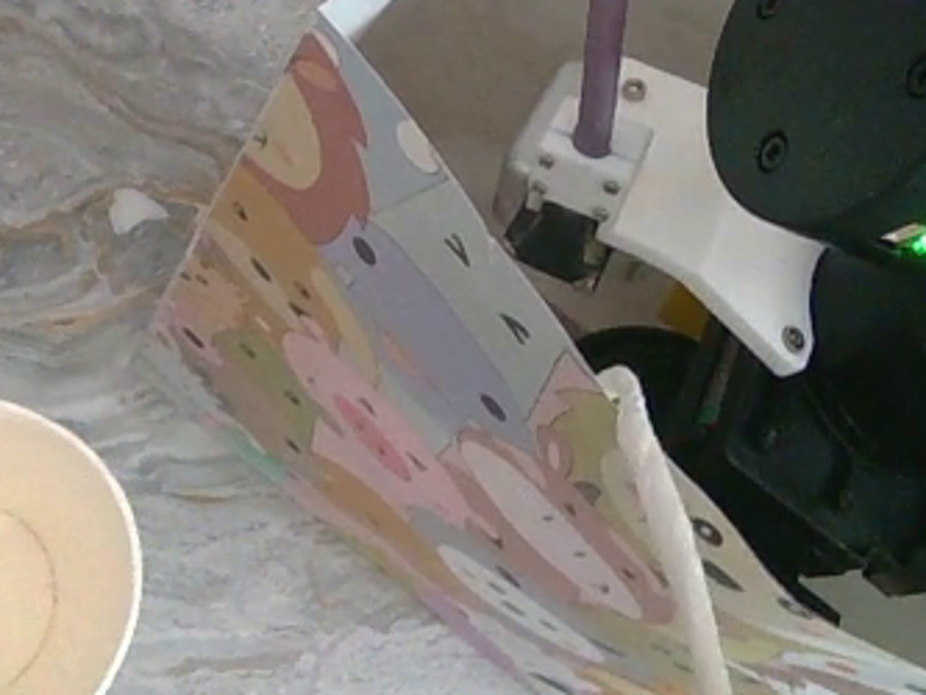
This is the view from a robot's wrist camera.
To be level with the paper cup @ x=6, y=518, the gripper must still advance 20.0 cm.
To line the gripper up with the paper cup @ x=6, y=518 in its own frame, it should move 13.6 cm to the left and 17.3 cm down.
